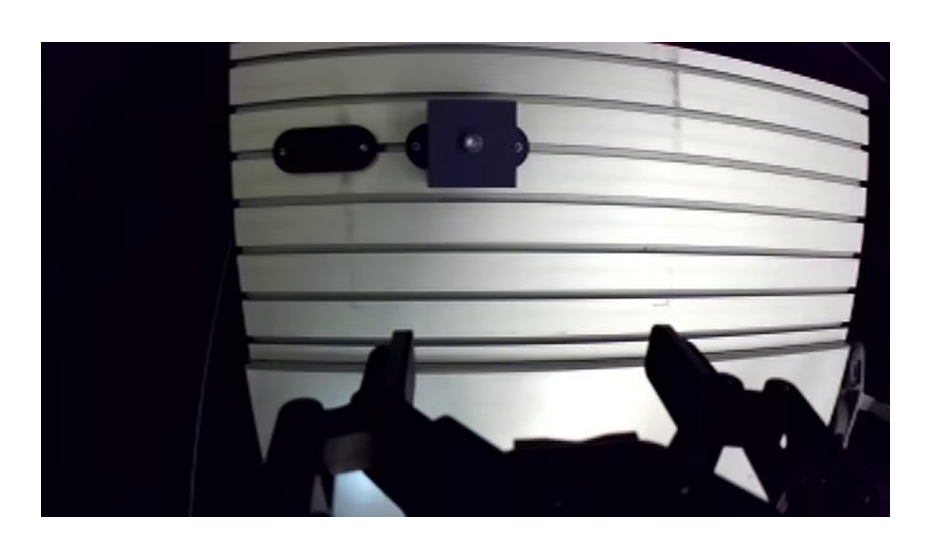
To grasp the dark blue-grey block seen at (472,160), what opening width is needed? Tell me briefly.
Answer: The true width of the dark blue-grey block seen at (472,160) is 7.1 cm.
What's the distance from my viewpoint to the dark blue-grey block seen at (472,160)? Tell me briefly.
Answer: The depth of the dark blue-grey block seen at (472,160) is 39.5 cm.
